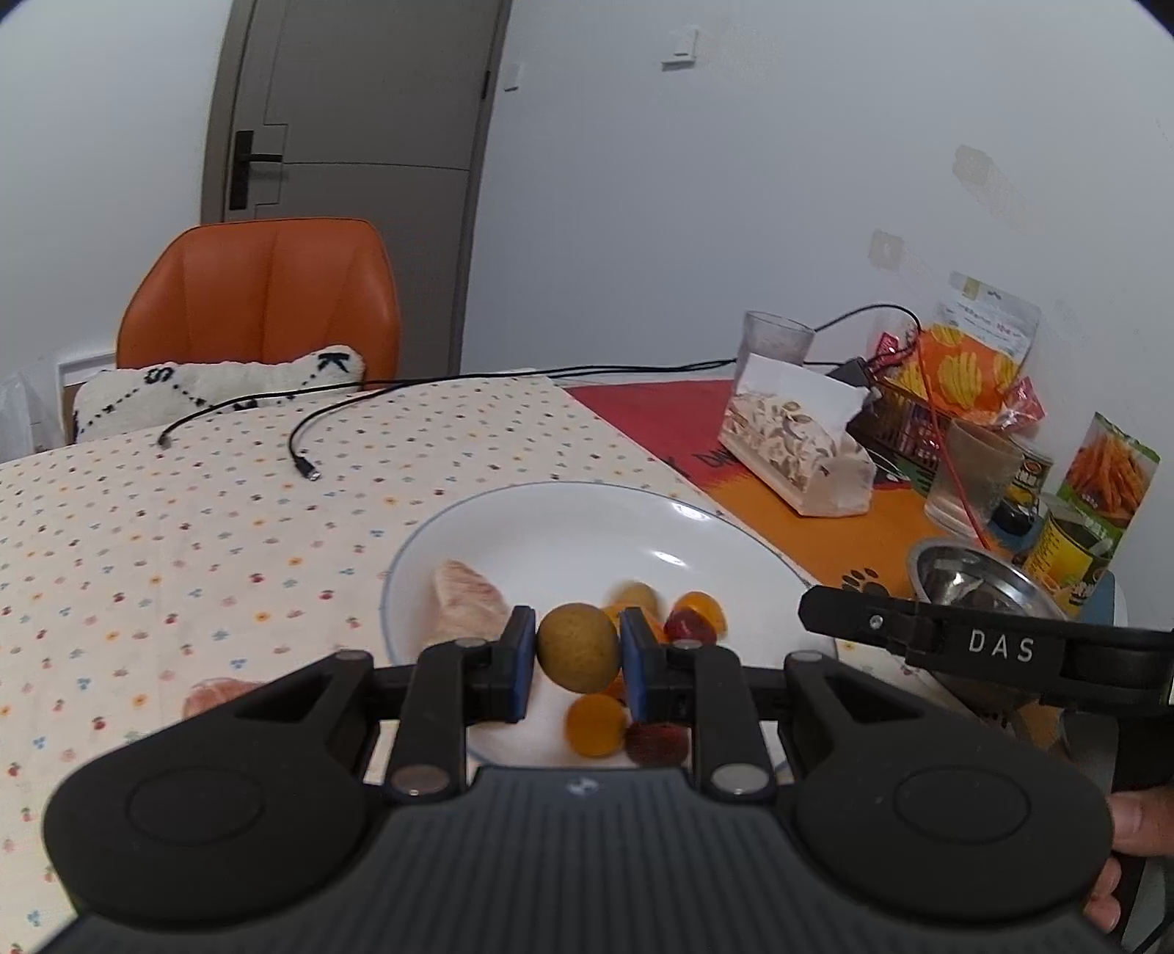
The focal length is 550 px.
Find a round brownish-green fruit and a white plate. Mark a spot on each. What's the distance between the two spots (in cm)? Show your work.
Round brownish-green fruit: pixel (577, 634), depth ≈ 13.0 cm
White plate: pixel (552, 544), depth ≈ 30.2 cm
Offset across the image ≈ 1.6 cm
Depth offset = 30.2 − 13.0 = 17.2 cm
Total distance = √(offset across the image² + depth offset²) = √(1.6² + 17.2²) = 17.3 cm
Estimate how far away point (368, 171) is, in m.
1.336
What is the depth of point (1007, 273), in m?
0.526
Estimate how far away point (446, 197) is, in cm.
152.7
